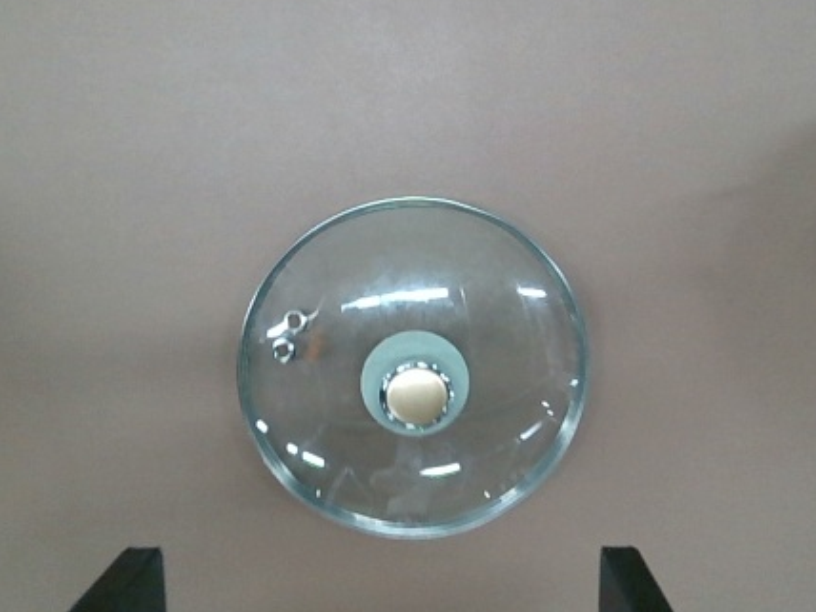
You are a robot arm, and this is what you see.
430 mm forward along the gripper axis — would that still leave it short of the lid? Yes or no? no
